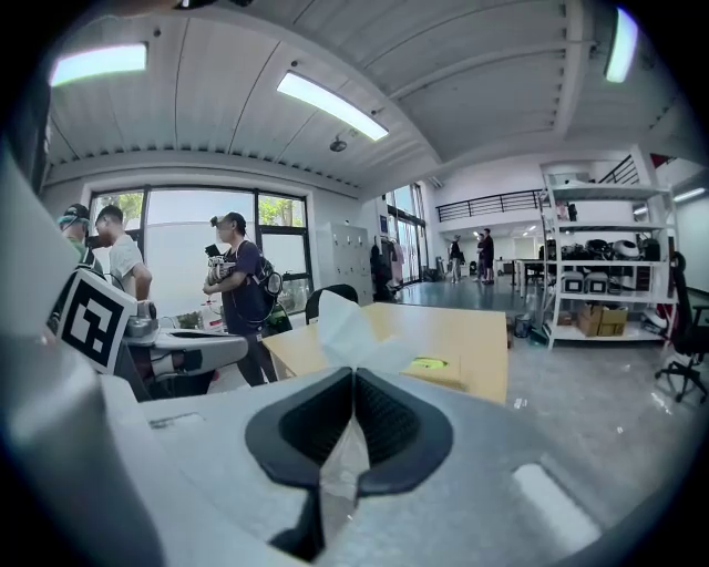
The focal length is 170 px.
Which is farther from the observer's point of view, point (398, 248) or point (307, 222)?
point (398, 248)

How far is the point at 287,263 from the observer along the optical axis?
8.698 feet

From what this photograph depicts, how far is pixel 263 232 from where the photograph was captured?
90.04 inches

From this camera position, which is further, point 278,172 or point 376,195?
point 376,195

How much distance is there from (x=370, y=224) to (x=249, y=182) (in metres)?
2.56

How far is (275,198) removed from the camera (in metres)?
2.41

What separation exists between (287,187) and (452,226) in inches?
185.20

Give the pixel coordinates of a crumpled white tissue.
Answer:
(346,330)

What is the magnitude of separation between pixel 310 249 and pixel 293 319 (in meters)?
1.25

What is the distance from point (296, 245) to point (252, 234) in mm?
752

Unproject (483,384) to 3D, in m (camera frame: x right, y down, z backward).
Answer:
(0.317, 0.252, -0.325)

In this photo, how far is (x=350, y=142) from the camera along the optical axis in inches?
71.80

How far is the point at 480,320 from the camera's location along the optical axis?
75.8cm

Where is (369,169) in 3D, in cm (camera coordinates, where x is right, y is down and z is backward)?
(20.3, -200.5, -257.4)

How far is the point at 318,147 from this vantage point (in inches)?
73.17

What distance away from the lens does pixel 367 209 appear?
3632mm

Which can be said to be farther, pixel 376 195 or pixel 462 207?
pixel 462 207

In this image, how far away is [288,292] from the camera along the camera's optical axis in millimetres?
2732
